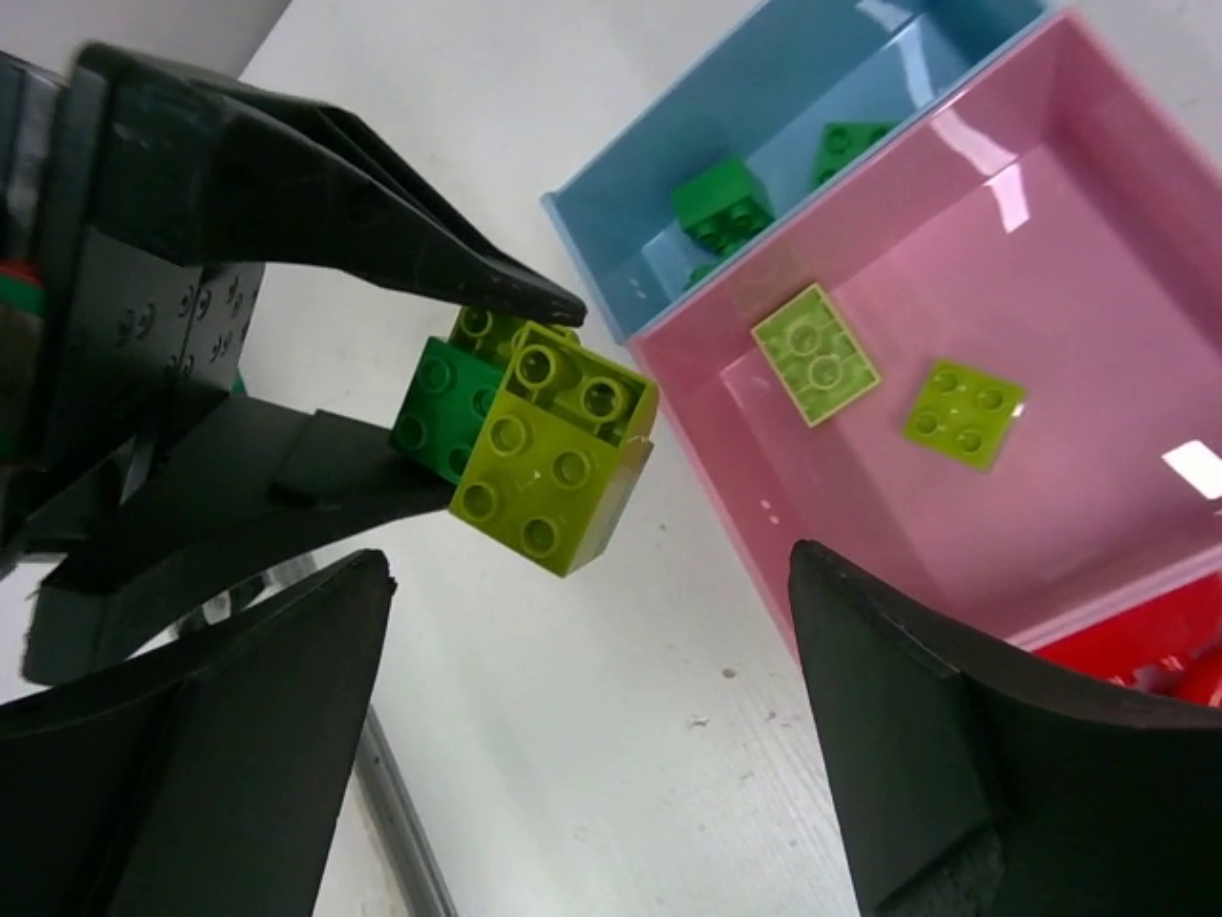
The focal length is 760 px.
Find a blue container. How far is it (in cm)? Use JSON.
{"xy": [808, 65], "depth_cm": 29.2}
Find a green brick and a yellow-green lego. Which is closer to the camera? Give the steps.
Green brick: pixel (825, 371), depth ≈ 28.7 cm
Yellow-green lego: pixel (562, 447), depth ≈ 16.1 cm
Depths: 16.1 < 28.7
Closer to the camera: yellow-green lego
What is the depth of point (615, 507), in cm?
17.8
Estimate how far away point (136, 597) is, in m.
0.13
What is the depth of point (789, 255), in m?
0.26
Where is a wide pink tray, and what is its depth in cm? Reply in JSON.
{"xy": [1028, 239], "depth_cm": 27.1}
